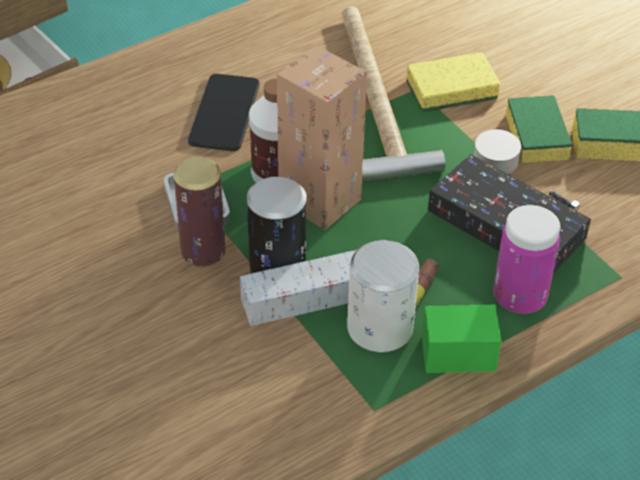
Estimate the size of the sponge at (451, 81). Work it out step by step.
Actual span ~ 11.4 cm
Edges: (411, 89), (494, 74)
Span in pixels = sqrt((494 - 411)**2 + (89 - 74)**2) = 84 px
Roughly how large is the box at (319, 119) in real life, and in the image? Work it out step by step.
Actual span ~ 21.7 cm
Edges: (315, 223), (323, 49)
Span in pixels = sqrt((323 - 315)**2 + (223 - 49)**2) = 174 px
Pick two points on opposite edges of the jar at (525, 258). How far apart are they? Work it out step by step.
Actual span ~ 6.0 cm
Edges: (499, 254), (553, 264)
Span in pixels = sqrt((553 - 499)**2 + (264 - 254)**2) = 55 px
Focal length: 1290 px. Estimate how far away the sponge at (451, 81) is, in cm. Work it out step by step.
Depth = focal length * actual span / span in pixels = 1290 * 11.4 / 84 = 175.1 cm
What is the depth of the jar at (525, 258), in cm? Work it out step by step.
Depth = focal length * actual span / span in pixels = 1290 * 6.0 / 55 = 140.7 cm
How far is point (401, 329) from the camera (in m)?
1.412
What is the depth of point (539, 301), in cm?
146.2
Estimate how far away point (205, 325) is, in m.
1.462
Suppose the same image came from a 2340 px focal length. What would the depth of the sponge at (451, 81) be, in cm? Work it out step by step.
Depth = focal length * actual span / span in pixels = 2340 * 11.4 / 84 = 317.6 cm
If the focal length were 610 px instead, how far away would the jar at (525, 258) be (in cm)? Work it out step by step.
Depth = focal length * actual span / span in pixels = 610 * 6.0 / 55 = 66.5 cm
